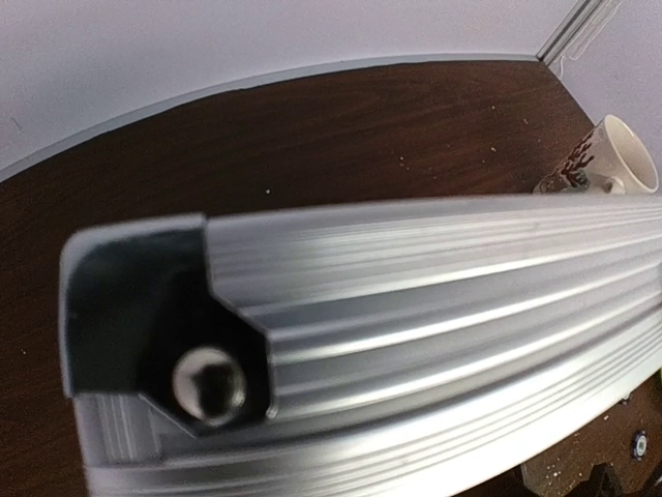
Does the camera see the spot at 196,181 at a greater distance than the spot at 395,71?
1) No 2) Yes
1
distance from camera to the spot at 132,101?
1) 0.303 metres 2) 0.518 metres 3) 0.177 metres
1
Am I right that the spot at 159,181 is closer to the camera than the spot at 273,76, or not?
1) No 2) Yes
2
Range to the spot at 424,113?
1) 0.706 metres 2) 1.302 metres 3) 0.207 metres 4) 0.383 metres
4
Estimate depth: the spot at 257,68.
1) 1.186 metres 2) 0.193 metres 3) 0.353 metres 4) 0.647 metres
3
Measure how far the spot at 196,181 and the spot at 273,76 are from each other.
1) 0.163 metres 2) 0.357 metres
1
